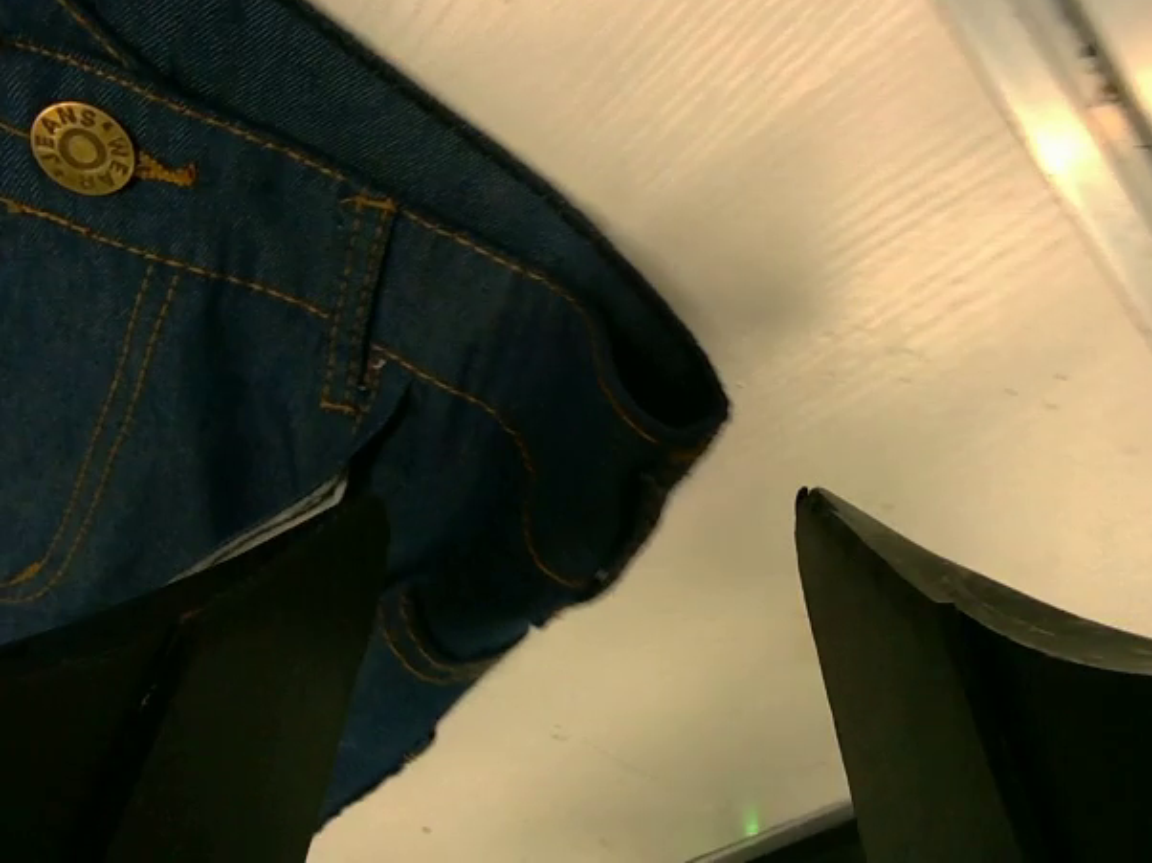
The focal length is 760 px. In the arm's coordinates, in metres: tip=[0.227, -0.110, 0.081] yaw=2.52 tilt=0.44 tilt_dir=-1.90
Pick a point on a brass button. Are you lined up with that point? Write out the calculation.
Brass button: pixel (83, 146)
Spot straight below the gripper: (619, 409)
Gap right in the image ≈ -0.121 m
Gap up in the image ≈ 0.064 m
Image right, in the arm's axes = (cos(yaw), sin(yaw)) = (cos(2.52), sin(2.52)) = (-0.813, 0.582)
Image up, in the arm's axes = (-sin(yaw), cos(yaw)) = (-0.582, -0.813)
Move = gap right · image right + gap up · image up = -0.121 · (-0.813, 0.582) + 0.064 · (-0.582, -0.813) = (0.061, -0.122) m
Goal = tip + move = (0.227, -0.110) + (0.061, -0.122) = (0.288, -0.232) m
Length of the move = √(0.061² + (-0.122)²) = 0.136 m
Lined up (within 0.02 m)? 0.136 ≥ 0.02, so no
